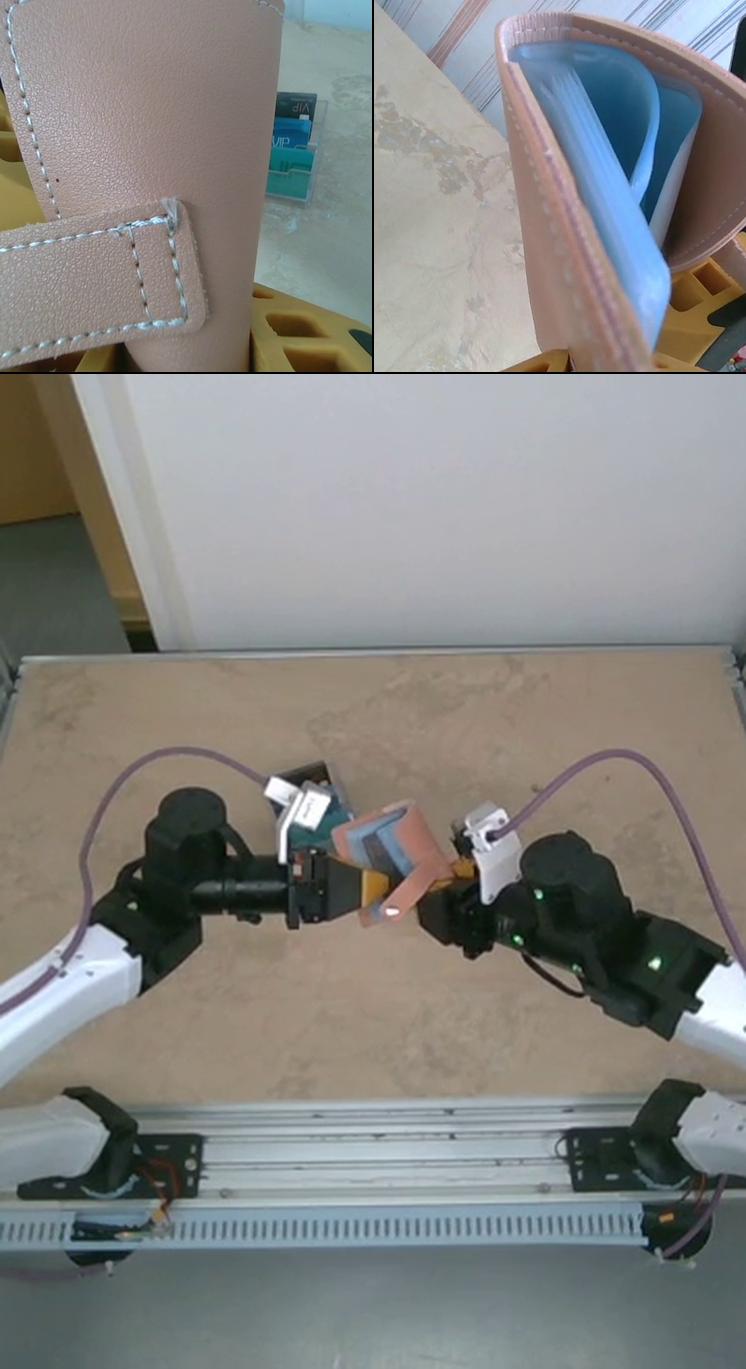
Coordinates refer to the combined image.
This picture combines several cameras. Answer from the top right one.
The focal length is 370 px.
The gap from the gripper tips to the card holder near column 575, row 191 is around 4.8 centimetres.
